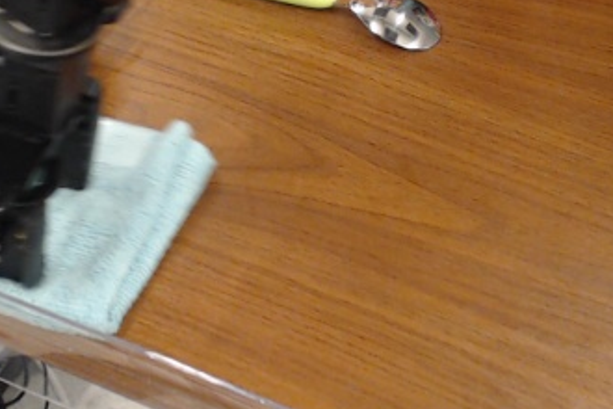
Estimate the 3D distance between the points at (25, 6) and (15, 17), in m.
0.007
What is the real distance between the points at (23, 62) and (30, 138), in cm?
3.3
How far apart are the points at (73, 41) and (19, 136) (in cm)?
4.8
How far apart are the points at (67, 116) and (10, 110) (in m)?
0.024
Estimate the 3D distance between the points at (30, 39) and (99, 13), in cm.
2.4
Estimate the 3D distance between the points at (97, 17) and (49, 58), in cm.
2.4
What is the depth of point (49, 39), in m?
0.370
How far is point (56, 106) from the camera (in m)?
0.391
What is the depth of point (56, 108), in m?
0.391
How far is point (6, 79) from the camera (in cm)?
38.4
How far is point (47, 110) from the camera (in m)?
0.390
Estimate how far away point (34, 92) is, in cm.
38.6
